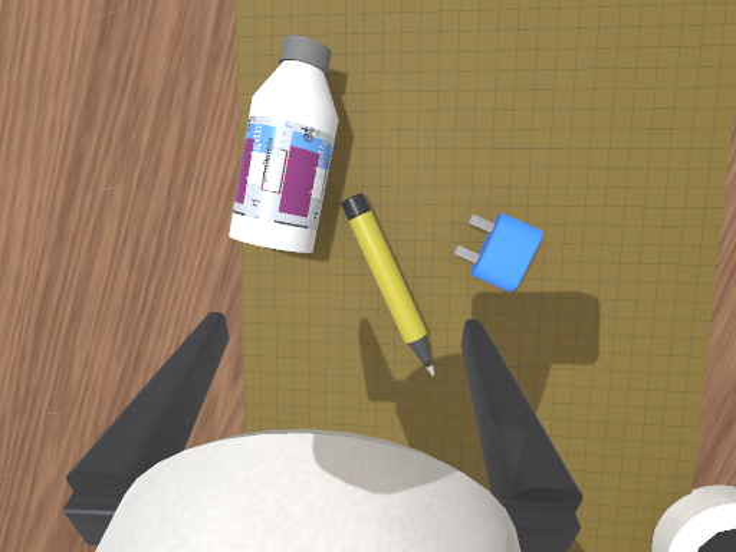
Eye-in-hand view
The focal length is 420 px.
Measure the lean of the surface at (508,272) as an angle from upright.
Roughly 88 degrees

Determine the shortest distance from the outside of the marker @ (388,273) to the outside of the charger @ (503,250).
Roughly 4 cm

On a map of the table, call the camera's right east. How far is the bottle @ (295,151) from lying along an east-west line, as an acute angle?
Roughly 78 degrees

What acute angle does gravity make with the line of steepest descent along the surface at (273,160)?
Roughly 89 degrees

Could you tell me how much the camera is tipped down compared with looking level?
Roughly 82 degrees

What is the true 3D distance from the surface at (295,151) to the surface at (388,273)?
Roughly 10 cm

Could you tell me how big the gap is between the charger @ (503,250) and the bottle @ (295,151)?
Roughly 9 cm

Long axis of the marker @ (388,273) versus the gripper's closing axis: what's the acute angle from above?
Roughly 64 degrees

